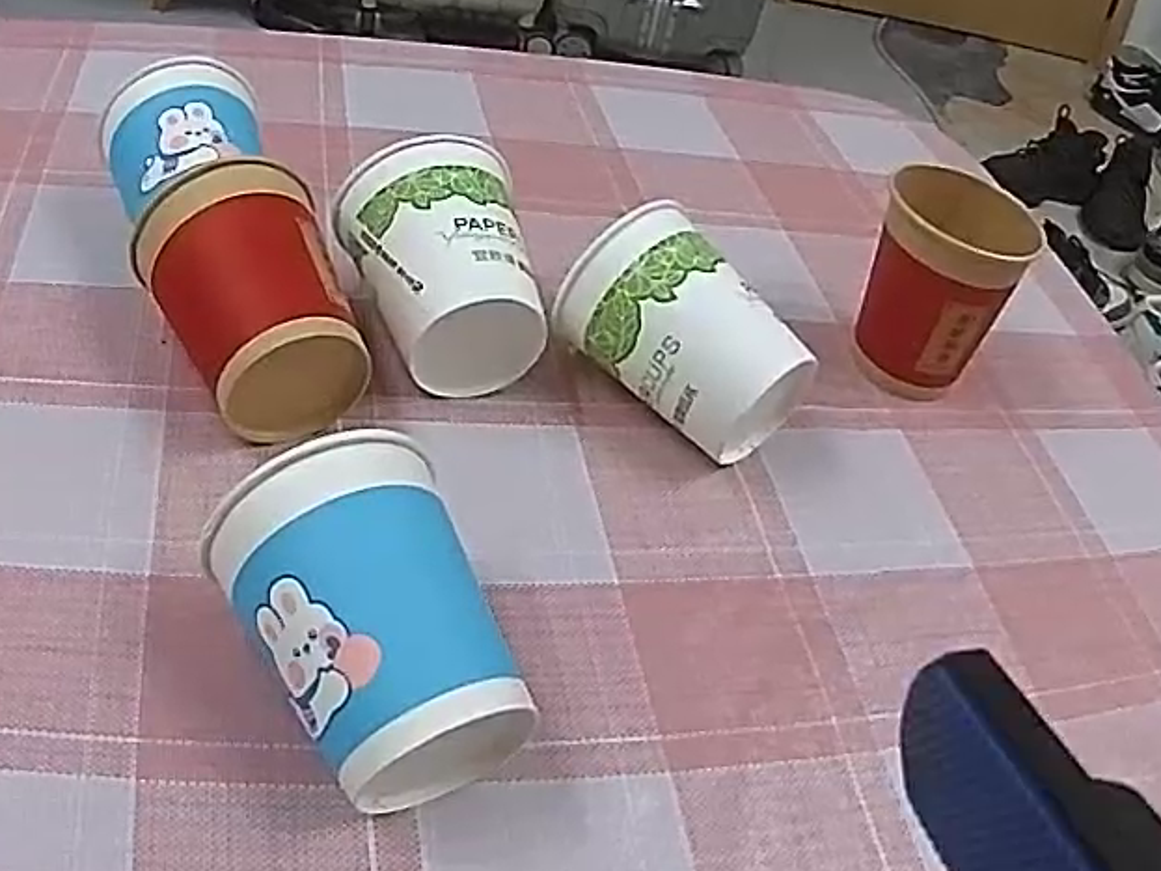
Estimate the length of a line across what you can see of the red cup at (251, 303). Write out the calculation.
Physical size: about 6.0 cm
Edges: (173, 333), (330, 274)
Size in pixels = sqrt((330 - 173)^2 + (333 - 274)^2) = 168 px
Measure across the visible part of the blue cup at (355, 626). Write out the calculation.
Physical size: about 5.7 cm
Edges: (273, 666), (471, 572)
Size in pixels = sqrt((471 - 273)^2 + (666 - 572)^2) = 219 px
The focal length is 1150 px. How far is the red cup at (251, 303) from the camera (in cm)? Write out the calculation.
Distance from the camera = focal length * physical size / size in pixels = 1150 * 6.0 / 168 = 41.1 cm
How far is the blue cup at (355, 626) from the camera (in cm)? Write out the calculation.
Distance from the camera = focal length * physical size / size in pixels = 1150 * 5.7 / 219 = 29.9 cm
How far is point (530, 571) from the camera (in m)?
0.37
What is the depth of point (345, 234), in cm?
46.1
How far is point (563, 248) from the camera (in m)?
0.54
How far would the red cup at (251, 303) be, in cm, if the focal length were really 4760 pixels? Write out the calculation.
Distance from the camera = focal length * physical size / size in pixels = 4760 * 6.0 / 168 = 170.0 cm
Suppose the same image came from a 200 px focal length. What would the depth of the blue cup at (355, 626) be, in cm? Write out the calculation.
Distance from the camera = focal length * physical size / size in pixels = 200 * 5.7 / 219 = 5.2 cm
